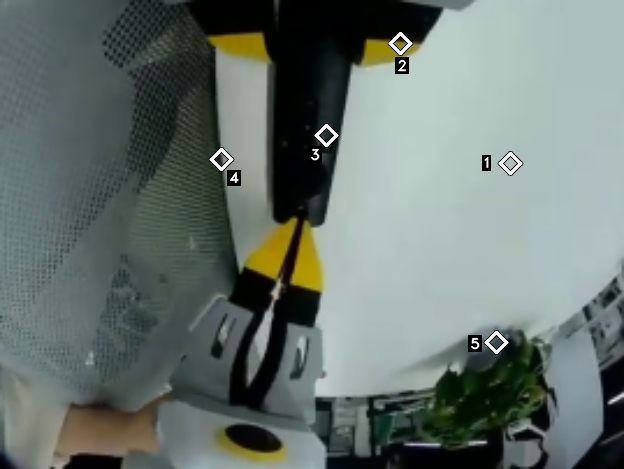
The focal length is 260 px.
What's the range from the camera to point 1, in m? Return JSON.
{"estimate_m": 0.151}
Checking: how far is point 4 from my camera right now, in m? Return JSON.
{"estimate_m": 0.166}
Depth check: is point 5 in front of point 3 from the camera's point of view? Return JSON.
{"estimate": false}
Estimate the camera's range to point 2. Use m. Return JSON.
{"estimate_m": 0.072}
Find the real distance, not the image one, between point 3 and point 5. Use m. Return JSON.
{"estimate_m": 0.582}
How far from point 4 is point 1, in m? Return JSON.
{"estimate_m": 0.215}
